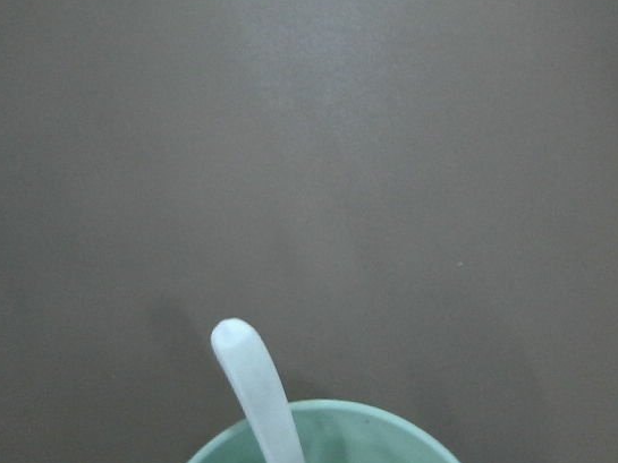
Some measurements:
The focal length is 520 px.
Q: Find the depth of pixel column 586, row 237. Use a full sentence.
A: Pixel column 586, row 237 lies at roughly 28.3 centimeters from the camera.
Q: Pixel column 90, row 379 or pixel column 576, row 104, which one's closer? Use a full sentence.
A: Of pixel column 576, row 104 and pixel column 90, row 379, the shallower in depth is pixel column 90, row 379.
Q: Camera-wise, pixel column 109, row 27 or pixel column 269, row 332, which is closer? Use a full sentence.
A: For pixel column 109, row 27 versus pixel column 269, row 332, closer to the camera is pixel column 269, row 332.
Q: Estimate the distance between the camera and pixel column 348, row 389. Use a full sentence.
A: Relative to the camera, pixel column 348, row 389 sits at a depth of 25.1 centimeters.
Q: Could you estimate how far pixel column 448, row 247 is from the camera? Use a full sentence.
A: The photo places pixel column 448, row 247 at a depth of 27.6 centimeters.
